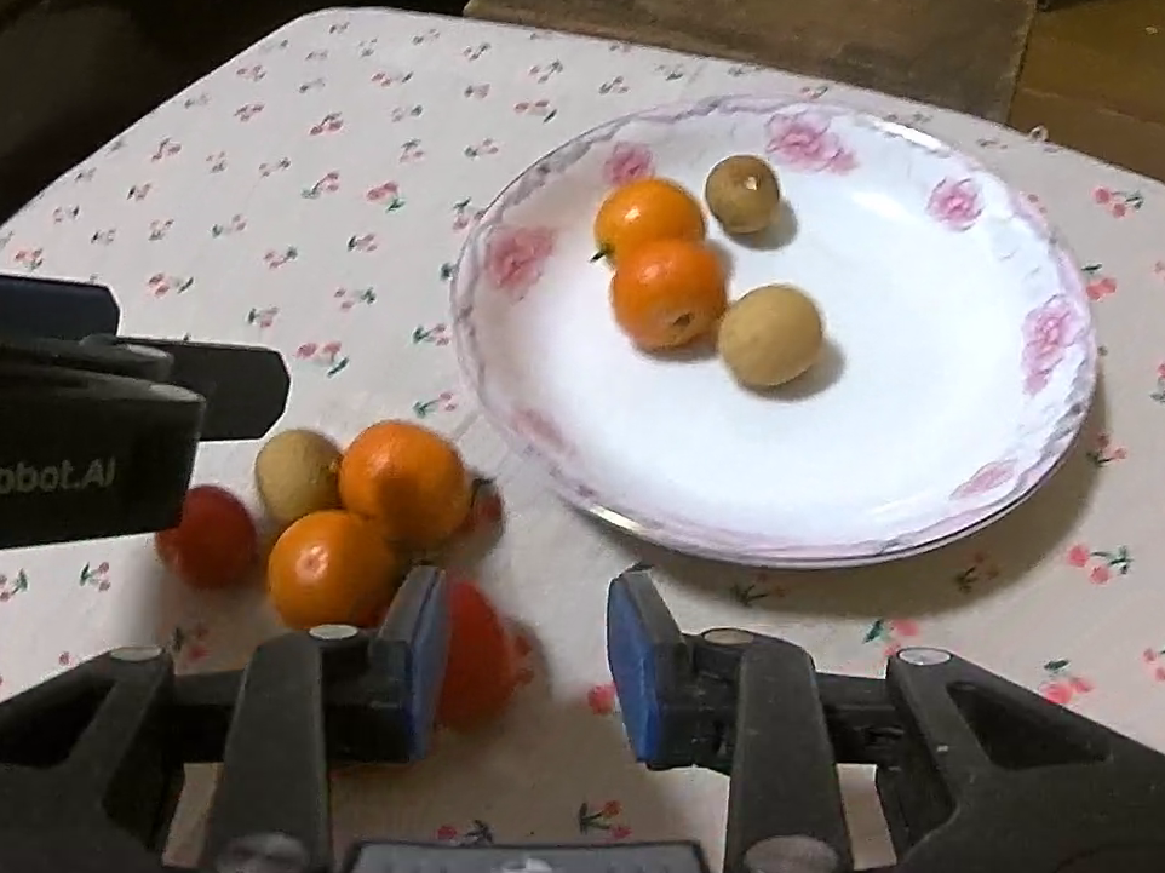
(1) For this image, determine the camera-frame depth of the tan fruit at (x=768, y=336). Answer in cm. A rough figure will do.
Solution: About 24 centimeters.
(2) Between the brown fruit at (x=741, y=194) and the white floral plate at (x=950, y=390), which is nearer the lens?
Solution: The white floral plate.
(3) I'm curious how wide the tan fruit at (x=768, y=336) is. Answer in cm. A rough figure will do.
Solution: About 3 centimeters.
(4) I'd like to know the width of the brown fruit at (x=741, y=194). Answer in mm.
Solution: About 25 millimeters.
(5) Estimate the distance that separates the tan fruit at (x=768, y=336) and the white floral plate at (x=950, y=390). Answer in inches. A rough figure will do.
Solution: About 2 inches.
